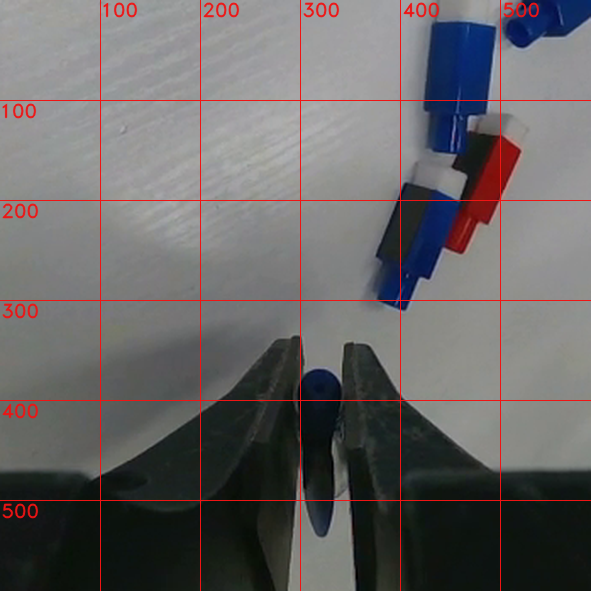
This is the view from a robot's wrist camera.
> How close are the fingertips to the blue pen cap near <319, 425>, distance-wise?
approximately 2.6 centimeters
